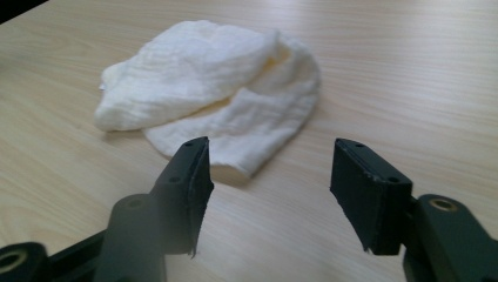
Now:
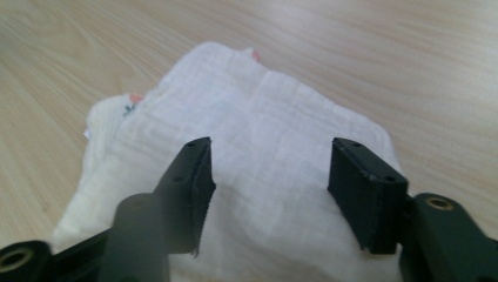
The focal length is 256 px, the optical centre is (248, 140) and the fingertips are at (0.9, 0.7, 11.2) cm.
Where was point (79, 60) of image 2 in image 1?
[86, 56]
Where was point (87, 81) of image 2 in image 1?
[95, 64]
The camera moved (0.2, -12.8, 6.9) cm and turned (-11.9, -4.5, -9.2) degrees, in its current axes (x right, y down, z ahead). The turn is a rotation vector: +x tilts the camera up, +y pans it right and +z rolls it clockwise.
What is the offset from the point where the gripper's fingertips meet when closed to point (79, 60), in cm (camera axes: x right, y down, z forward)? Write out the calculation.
Match in image 1: (86, 56)
Lens distortion: small
Corrected for the turn = (86, 56) rotated by (11.9, 4.5, 9.2) degrees = (118, -28)
Disparity in y = -28 - 60 = -88 px
Pixels from centre = -28 - 140 = -168 px
Depth = (focal length · move down - pixels from centre · move ahead) / disparity = (256 · (-12.8) - (-168) · 6.9) / (-88) = (-3276.8 - (-1159.2)) / (-88) = -2117.6 / (-88) = 24.1 cm
Right of the camera ≈ -16.1 cm
Down from the camera ≈ -7.6 cm
From the fingertips = (right, down, depth) - fingertips = (-16.1, -7.6, 24.1) - (0.9, 0.7, 11.2) = (-17.0, -8.3, 12.9) cm
Between the fingers? no
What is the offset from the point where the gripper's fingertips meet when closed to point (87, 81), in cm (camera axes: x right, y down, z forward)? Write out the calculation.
Match in image 1: (95, 64)
Lens distortion: small
Corrected for the turn = (95, 64) rotated by (11.9, 4.5, 9.2) degrees = (127, -18)
Disparity in y = -18 - 81 = -99 px
Pixels from centre = -18 - 140 = -158 px
Depth = (focal length · move down - pixels from centre · move ahead) / disparity = (256 · (-12.8) - (-158) · 6.9) / (-99) = (-3276.8 - (-1090.2)) / (-99) = -2186.6 / (-99) = 22.1 cm
Right of the camera = (x - centre x) · depth / focal length = (87 - 248) · 22.1 / 256 = -13.9 cm
Down from the camera = (y - centre y) · depth / focal length = (81 - 140) · 22.1 / 256 = -5.1 cm
From the fingertips = (right, down, depth) - fingertips = (-13.9, -5.1, 22.1) - (0.9, 0.7, 11.2) = (-14.8, -5.8, 10.9) cm
Between the fingers? no
